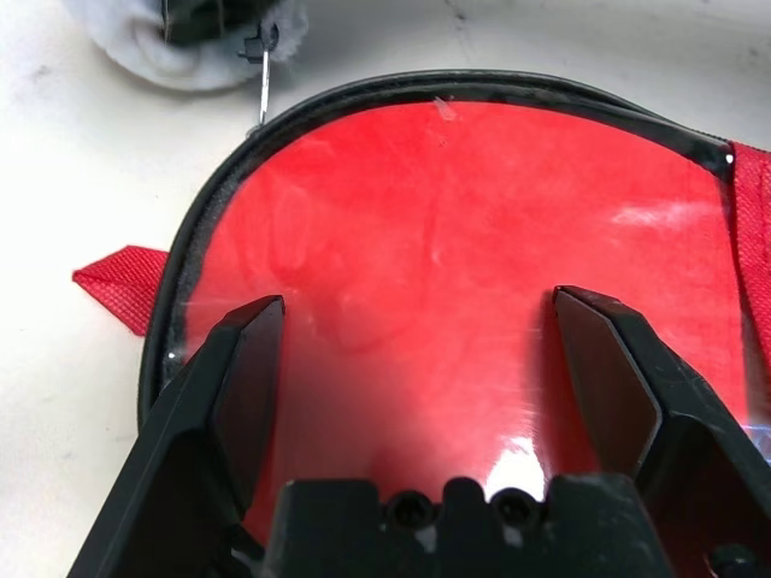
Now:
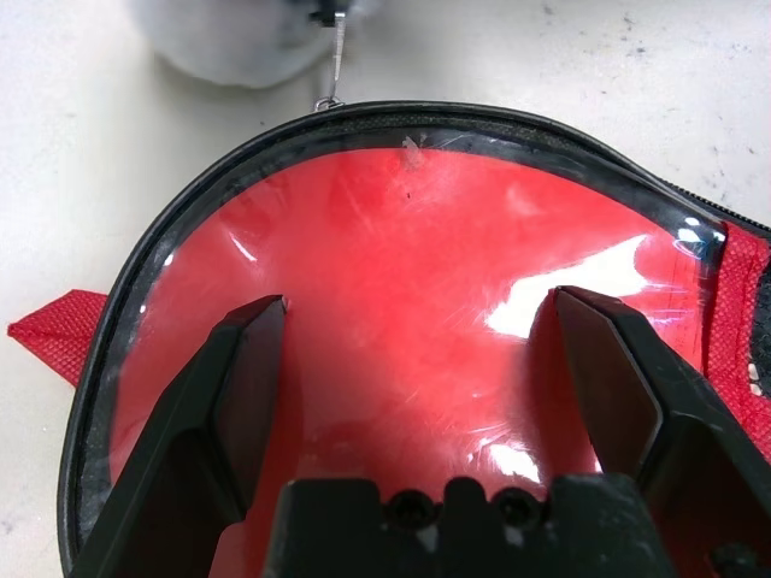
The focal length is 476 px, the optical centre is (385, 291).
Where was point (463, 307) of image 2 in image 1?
[691, 340]
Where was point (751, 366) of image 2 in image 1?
out of view
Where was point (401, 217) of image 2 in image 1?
[648, 242]
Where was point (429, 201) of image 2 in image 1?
[677, 237]
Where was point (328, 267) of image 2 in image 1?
[571, 262]
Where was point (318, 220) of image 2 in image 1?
[571, 219]
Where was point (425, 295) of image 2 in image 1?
[657, 317]
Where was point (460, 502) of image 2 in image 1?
on the gripper
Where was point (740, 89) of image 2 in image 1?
out of view
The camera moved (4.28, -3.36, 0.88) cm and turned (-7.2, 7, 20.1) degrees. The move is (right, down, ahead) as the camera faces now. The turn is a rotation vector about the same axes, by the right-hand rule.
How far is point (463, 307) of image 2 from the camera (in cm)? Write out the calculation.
In image 1: (691, 340)
Lens distortion: small
With the camera's turn undone = (691, 340) rotated by (7.2, -7, -20.1) degrees = (606, 188)
Disparity in x = 606 - 463 = 143 px
Pixels from centre = 606 - 385 = 221 px
Depth = (focal length * move right - pixels from centre * move ahead) / disparity = (476 * 4.28 - 221 * 0.88) / 143 = (2037.28 - 194.48) / 143 = 1842.8 / 143 = 12.9 cm
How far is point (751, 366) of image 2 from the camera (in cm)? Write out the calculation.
In image 1: out of view, so can't triangulate
Estimated depth ~ 12.6 cm
